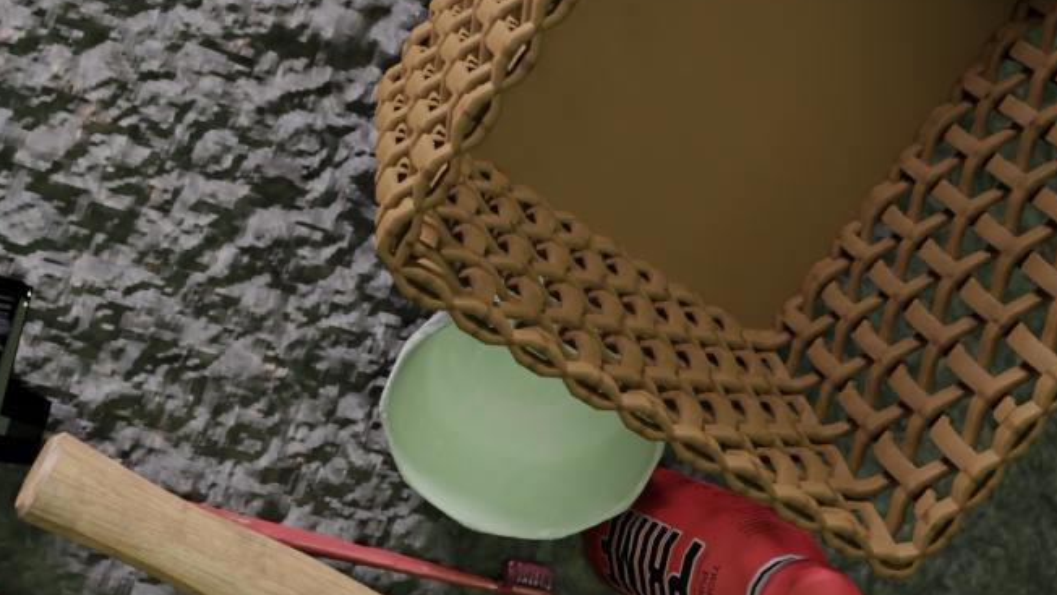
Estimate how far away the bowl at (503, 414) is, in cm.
62.9
